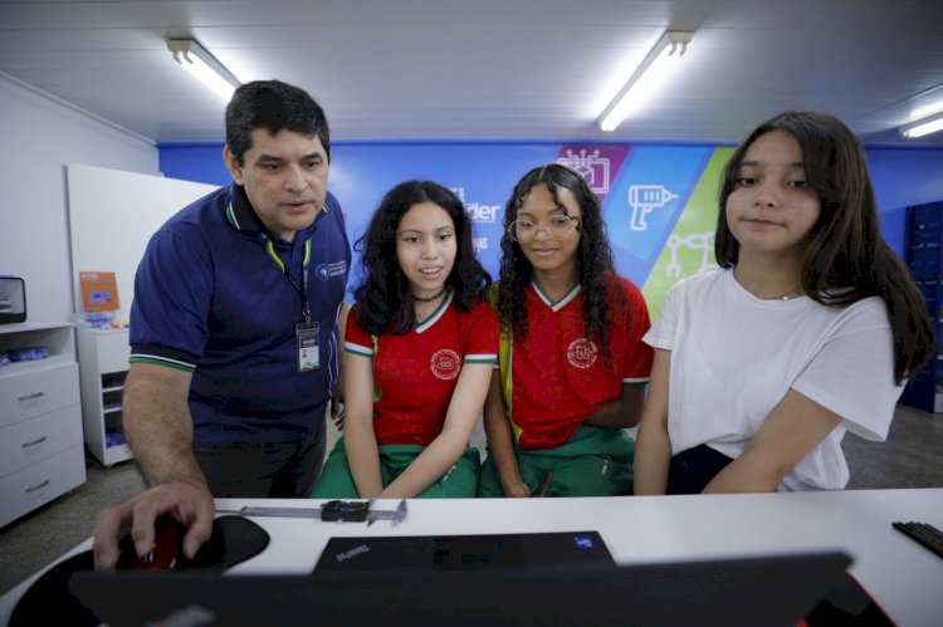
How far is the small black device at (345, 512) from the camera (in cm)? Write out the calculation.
Edge pixels: (320, 511), (370, 511)
True size: about 8.1 cm
Apparent size = 370 - 320 = 50 px
Focal length: about 440 px
Distance from the camera = focal length * true size / apparent size = 440 * 8.1 / 50 = 71.3 cm
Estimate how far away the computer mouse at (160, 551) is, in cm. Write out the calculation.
Edge pixels: (121, 542), (182, 542)
True size: about 8.2 cm
Apparent size = 182 - 121 = 61 px
Distance from the camera = focal length * true size / apparent size = 440 * 8.2 / 61 = 59.1 cm
